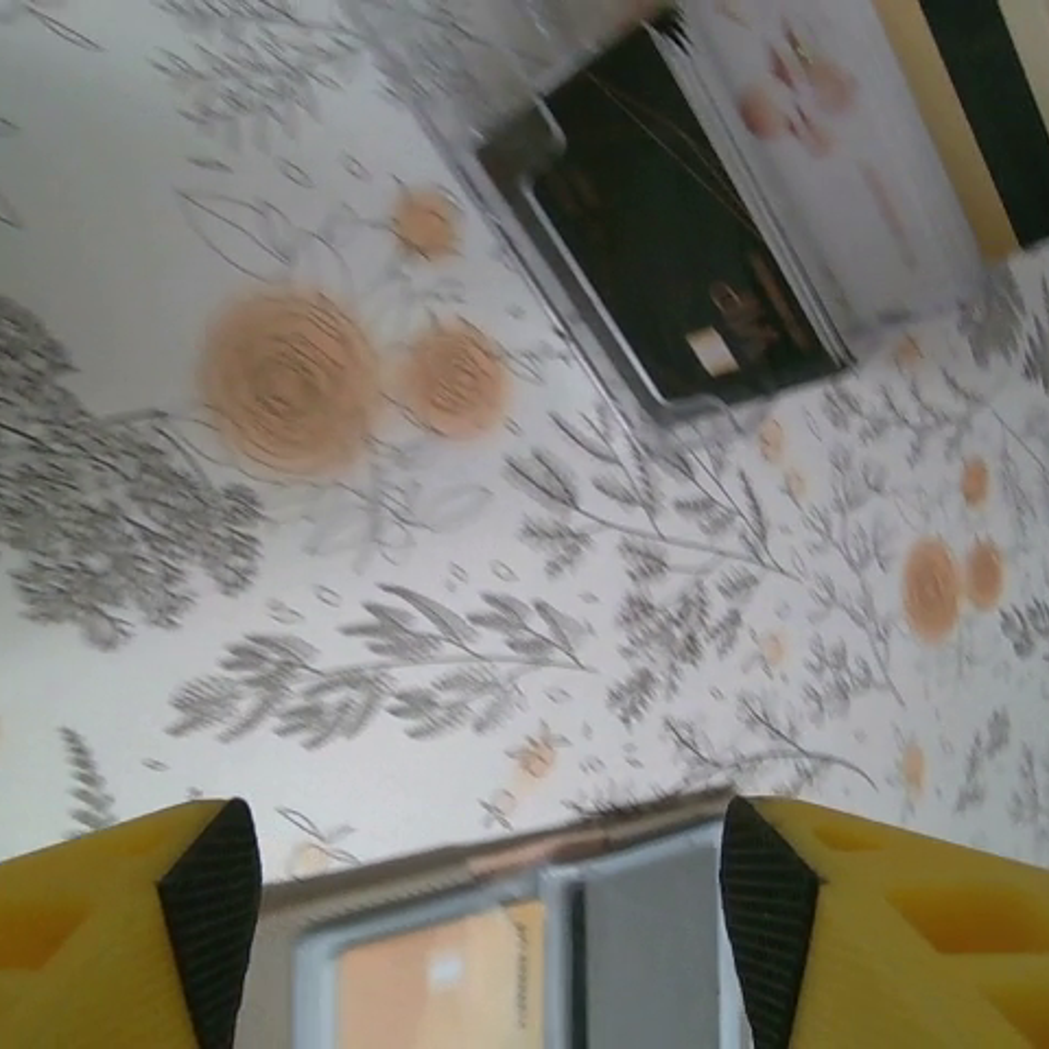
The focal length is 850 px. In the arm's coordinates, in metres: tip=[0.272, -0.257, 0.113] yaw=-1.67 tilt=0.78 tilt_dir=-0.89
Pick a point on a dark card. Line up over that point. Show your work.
Dark card: at (1012, 121)
Spot straight below the gripper: (213, 723)
Offset right in the picture ≈ 0.144 m
Offset up in the picture ≈ 0.127 m
Picture right, in the arm's axes = (cos(yaw), sin(yaw)) = (cos(-1.67), sin(-1.67)) = (-0.099, -0.995)
Picture up, in the arm's axes = (-sin(yaw), cos(yaw)) = (0.995, -0.099)
Move = offset right × picture right + offset up × picture up = 0.144 × (-0.099, -0.995) + 0.127 × (0.995, -0.099) = (0.112, -0.156) m
Target = tip + move = (0.272, -0.257) + (0.112, -0.156) = (0.384, -0.413) m
Distance to move = √(0.112² + (-0.156)²) = 0.192 m
Already lined up (within 0.02 m)? 0.192 ≥ 0.02, so no
